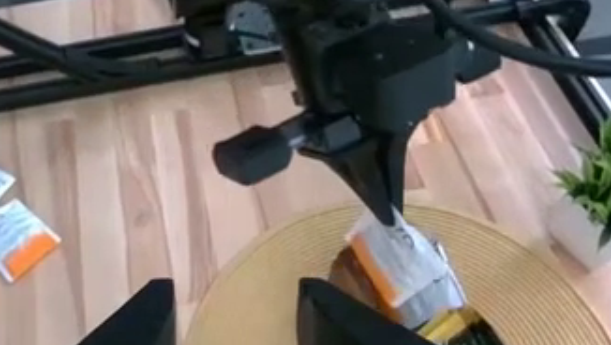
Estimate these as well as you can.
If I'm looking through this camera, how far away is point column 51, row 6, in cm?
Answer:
Approximately 77.9 centimetres.
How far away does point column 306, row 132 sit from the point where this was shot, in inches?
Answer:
Approximately 15.1 inches.
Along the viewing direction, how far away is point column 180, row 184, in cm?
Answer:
Approximately 62.9 centimetres.
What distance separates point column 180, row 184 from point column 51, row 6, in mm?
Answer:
Approximately 348 millimetres.
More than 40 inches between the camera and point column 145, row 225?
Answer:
No.
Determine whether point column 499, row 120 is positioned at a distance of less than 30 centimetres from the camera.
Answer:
No.
